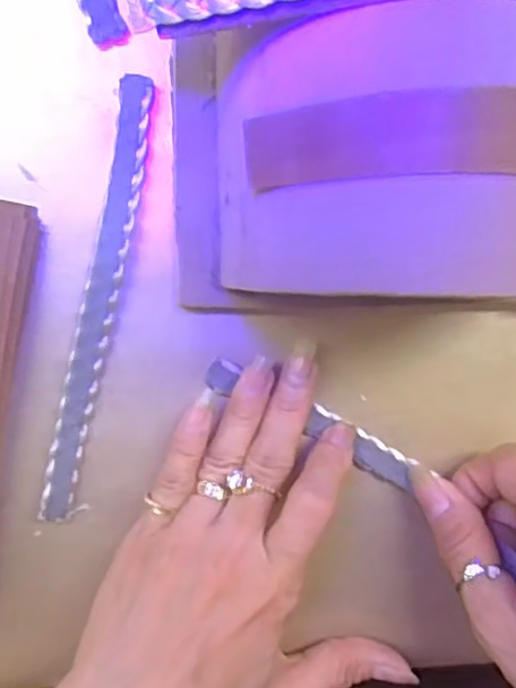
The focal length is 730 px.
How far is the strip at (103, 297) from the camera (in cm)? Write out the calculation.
Edges: (141, 75), (57, 523)
Physical size ~ 17.6 cm
Size in the image = sqrt((141 - 57)**2 + (523 - 75)**2) = 456 px
Depth = focal length * physical size / size in the image = 730 * 17.6 / 456 = 28.2 cm
